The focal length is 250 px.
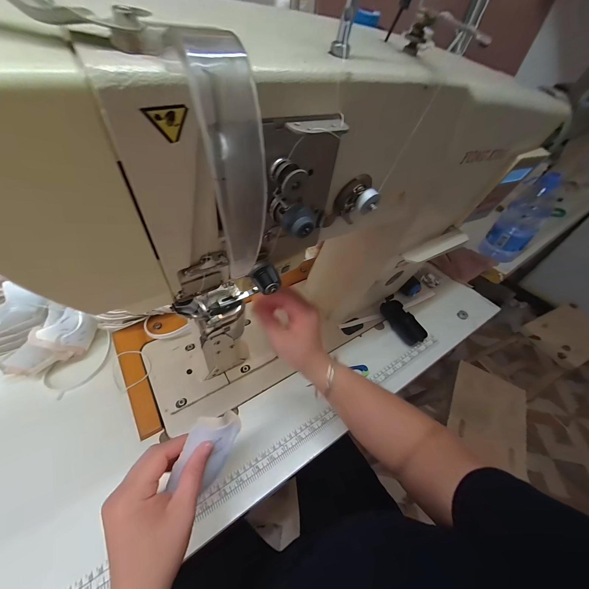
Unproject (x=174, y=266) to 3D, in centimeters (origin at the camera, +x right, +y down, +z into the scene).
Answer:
(-8.4, -2.0, 17.4)

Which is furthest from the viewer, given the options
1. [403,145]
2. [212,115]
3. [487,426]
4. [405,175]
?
[487,426]

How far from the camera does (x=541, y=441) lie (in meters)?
1.078

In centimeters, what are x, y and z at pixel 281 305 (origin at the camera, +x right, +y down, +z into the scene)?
(-1.6, 1.4, 31.4)

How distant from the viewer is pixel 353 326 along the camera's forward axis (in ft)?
1.793

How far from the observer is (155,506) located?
20.4 cm

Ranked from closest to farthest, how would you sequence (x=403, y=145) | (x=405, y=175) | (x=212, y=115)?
(x=212, y=115)
(x=403, y=145)
(x=405, y=175)

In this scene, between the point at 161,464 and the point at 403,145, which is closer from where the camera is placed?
the point at 403,145

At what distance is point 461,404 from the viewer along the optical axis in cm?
72.2

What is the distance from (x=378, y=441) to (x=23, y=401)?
0.547 m

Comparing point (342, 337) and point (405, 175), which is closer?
point (405, 175)

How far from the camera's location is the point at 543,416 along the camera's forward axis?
44.59 inches

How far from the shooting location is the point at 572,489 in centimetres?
92.5

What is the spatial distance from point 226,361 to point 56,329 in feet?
0.883

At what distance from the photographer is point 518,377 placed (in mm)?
1215

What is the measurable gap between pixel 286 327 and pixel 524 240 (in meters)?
0.817

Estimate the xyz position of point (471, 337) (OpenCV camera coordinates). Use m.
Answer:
(1.002, 0.240, 1.406)

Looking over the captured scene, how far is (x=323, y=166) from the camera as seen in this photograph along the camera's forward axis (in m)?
0.171

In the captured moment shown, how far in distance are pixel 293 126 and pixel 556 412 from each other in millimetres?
1675

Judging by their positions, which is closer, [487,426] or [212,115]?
[212,115]

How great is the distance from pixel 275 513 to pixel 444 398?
0.743m

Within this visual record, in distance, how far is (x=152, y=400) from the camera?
1.337 ft

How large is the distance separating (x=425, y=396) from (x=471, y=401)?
1.018 ft
